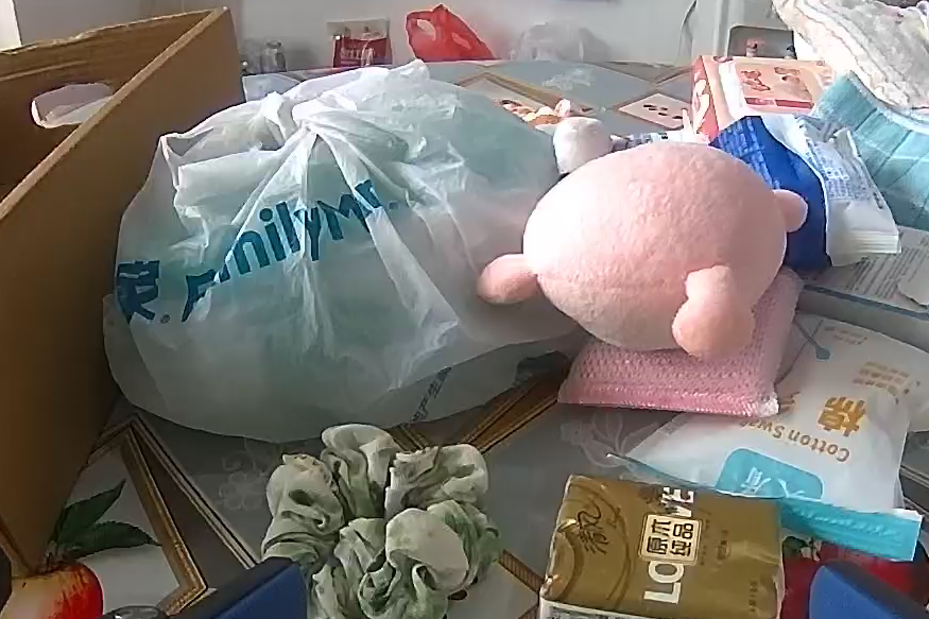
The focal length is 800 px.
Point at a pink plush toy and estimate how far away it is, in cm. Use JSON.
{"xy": [651, 243], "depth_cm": 25.0}
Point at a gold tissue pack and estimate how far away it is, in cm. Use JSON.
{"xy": [668, 571], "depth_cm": 22.7}
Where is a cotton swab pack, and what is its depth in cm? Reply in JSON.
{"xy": [820, 413], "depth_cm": 26.9}
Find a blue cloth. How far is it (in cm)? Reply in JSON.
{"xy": [915, 157], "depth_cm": 39.1}
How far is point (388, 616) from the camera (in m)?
0.221
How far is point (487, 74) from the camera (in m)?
0.644
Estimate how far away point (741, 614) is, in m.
0.217
